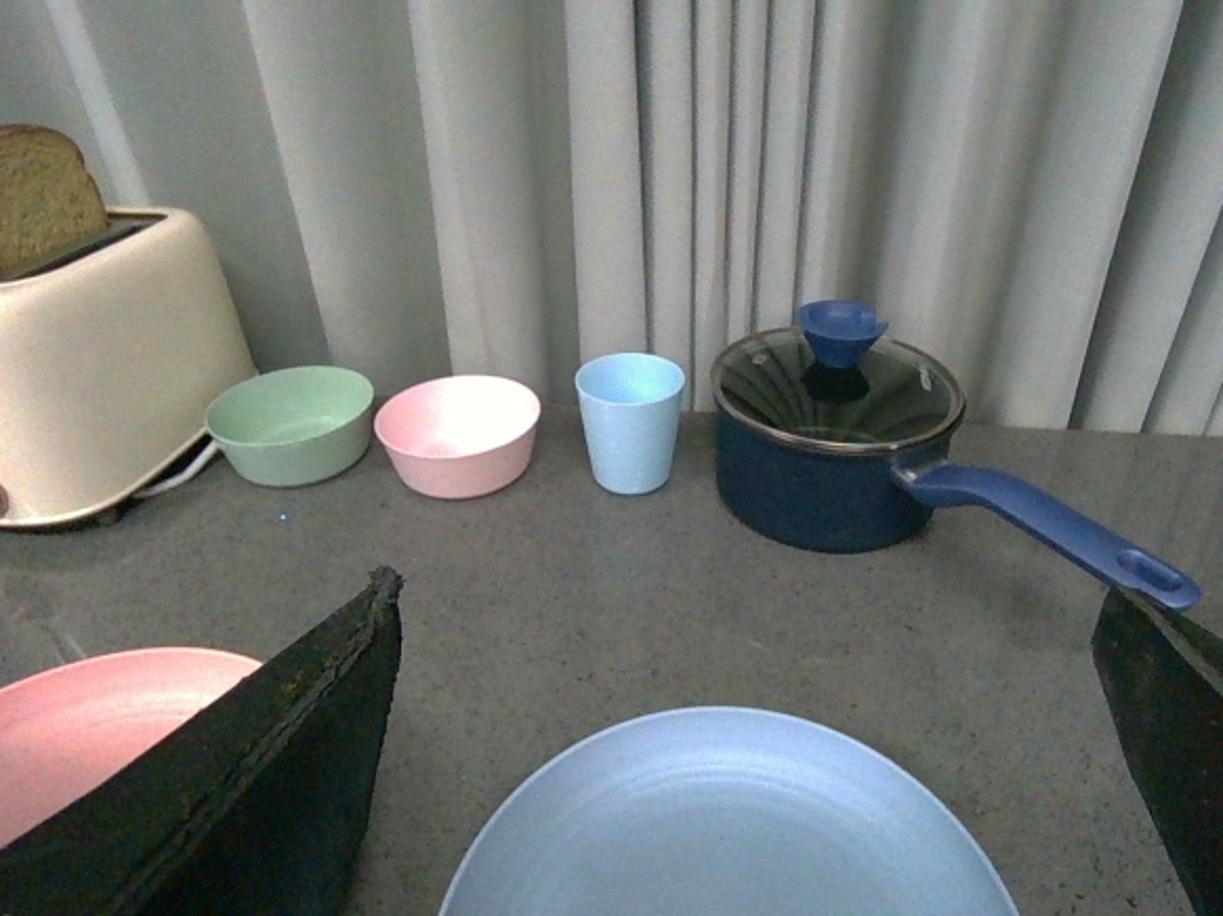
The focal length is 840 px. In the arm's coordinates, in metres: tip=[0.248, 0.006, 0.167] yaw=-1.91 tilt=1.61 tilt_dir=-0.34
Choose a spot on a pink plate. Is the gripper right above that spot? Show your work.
Pink plate: pixel (87, 717)
Where the gripper would land: below the picture
Error right in the picture: about -0.298 m
Error up in the picture: about 0.209 m
Picture right, in the arm's axes = (cos(yaw), sin(yaw)) = (cos(-1.91), sin(-1.91)) = (-0.333, -0.943)
Picture up, in the arm's axes = (-sin(yaw), cos(yaw)) = (0.943, -0.333)
Move = error right * picture right + error up * picture up = -0.298 * (-0.333, -0.943) + 0.209 * (0.943, -0.333) = (0.296, 0.211) m
Target = tip + move = (0.248, 0.006) + (0.296, 0.211) = (0.544, 0.217) m
Length of the move = sqrt(0.296^2 + 0.211^2) = 0.364 m
Lined up (within 0.02 m)? 0.364 >= 0.02, so no
